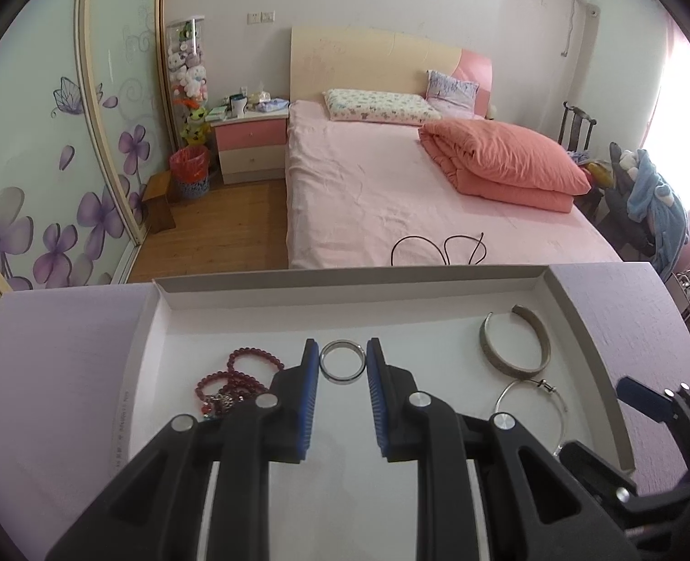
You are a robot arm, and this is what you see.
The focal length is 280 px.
### Please report the distance between the lens and the point at x=108, y=316.
Approx. 0.172 m

### What's the camera's distance to the point at x=276, y=332?
Approx. 0.180 m

### From the viewpoint of this shot, is the point at x=524, y=312 under 0.39 m away? (Y/N)
Y

### What depth does the camera see the point at x=494, y=237 at?
Approx. 0.792 m

### the depth at the point at x=332, y=214?
Approx. 0.776 m

### Looking at this photo, what's the depth of the point at x=306, y=150?
Approx. 1.065 m

### Give me the range from the camera to the point at x=141, y=187.
Approx. 1.228 m

